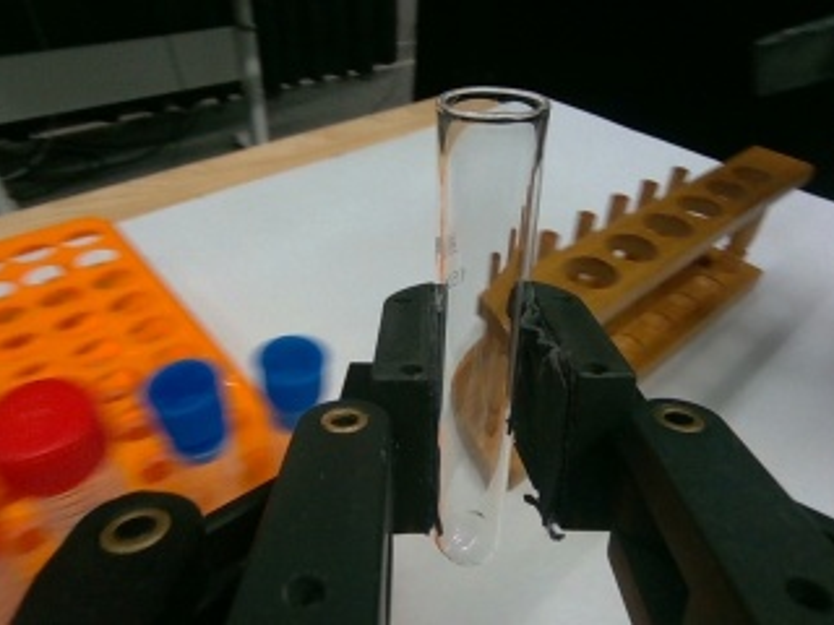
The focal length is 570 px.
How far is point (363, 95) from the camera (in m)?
2.401
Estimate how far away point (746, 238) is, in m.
0.342
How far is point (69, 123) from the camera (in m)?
1.867
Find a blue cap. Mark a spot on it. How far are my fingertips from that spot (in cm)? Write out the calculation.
Where the fingertips would meet: pixel (473, 351), depth ≈ 11.4 cm
Blue cap: pixel (183, 389), depth ≈ 11.7 cm
Forward = object depth − fingertip depth = 11.7 − 11.4 = 0.3 cm
Right of the fingertips ≈ -6.0 cm
Down from the fingertips ≈ 0.8 cm
Straight-line distance = √(forward² + right² + down²) = √(0.3² + (-6.0)² + 0.8²) = 6.1 cm
